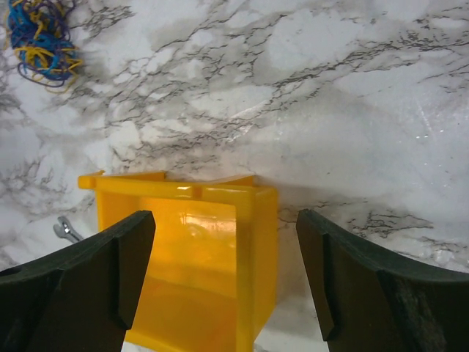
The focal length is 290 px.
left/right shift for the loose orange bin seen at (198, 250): left by 1 in
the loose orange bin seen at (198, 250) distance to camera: 11 in
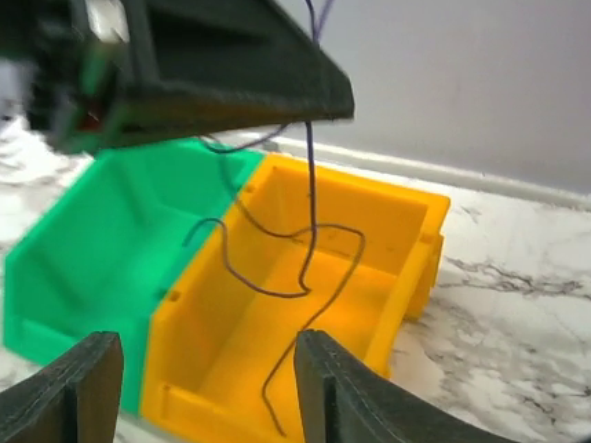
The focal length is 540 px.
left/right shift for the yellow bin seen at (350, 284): right by 4 in
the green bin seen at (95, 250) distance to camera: 16 in
